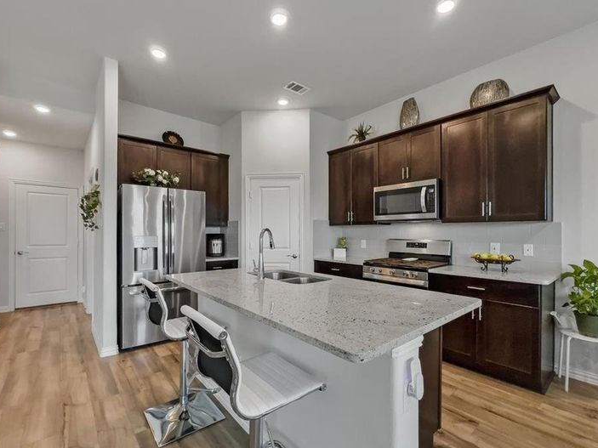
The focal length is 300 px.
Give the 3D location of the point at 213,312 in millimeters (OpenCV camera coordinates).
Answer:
(-631, 645, 2181)

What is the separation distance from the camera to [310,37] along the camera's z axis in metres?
2.69

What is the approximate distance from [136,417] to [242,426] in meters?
0.73

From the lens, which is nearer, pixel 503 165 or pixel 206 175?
pixel 503 165

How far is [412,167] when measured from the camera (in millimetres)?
3409

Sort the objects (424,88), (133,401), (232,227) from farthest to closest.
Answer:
1. (232,227)
2. (424,88)
3. (133,401)

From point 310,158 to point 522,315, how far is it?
289cm

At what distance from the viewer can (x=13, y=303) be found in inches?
177

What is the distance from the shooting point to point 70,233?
498 cm

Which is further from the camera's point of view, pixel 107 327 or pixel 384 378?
pixel 107 327

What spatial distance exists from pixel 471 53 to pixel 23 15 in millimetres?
3865

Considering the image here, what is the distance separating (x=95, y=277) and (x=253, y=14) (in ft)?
10.4

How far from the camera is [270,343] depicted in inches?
65.3

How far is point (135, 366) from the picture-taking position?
272cm

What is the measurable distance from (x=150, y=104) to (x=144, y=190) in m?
1.56

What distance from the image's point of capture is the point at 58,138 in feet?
14.8

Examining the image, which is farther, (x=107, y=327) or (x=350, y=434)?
(x=107, y=327)

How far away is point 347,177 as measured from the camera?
4.14 metres

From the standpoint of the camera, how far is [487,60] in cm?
311

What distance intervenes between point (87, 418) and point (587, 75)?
15.1ft

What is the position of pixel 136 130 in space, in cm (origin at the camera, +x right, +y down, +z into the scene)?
(-220, -126, 403)

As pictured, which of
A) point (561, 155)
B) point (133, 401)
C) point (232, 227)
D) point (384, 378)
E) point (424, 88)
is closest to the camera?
point (384, 378)

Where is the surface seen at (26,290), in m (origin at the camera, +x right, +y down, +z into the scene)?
(-4.31, 1.05, 4.62)
